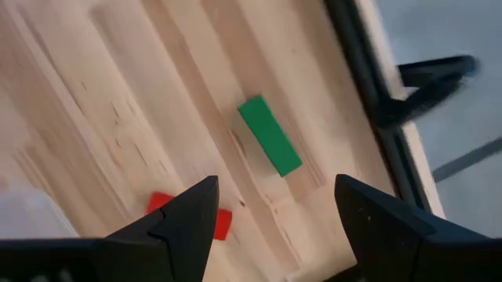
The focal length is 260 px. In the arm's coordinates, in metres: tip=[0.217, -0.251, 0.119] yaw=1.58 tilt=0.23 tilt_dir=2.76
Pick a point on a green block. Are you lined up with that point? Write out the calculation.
Green block: pixel (270, 135)
Spot straight below the gripper: (255, 141)
Error right in the picture ≈ 0.012 m
Error up in the picture ≈ 0.006 m
Picture right, in the arm's axes = (cos(yaw), sin(yaw)) = (cos(1.58), sin(1.58)) = (-0.009, 1.000)
Picture up, in the arm's axes = (-sin(yaw), cos(yaw)) = (-1.000, -0.009)
Move = error right * picture right + error up * picture up = 0.012 * (-0.009, 1.000) + 0.006 * (-1.000, -0.009) = (-0.006, 0.012) m
New position = tip + move = (0.217, -0.251) + (-0.006, 0.012) = (0.211, -0.239) m
Distance to move = sqrt((-0.006)^2 + 0.012^2) = 0.013 m
Lined up (within 0.02 m)? 0.013 < 0.02, so yes
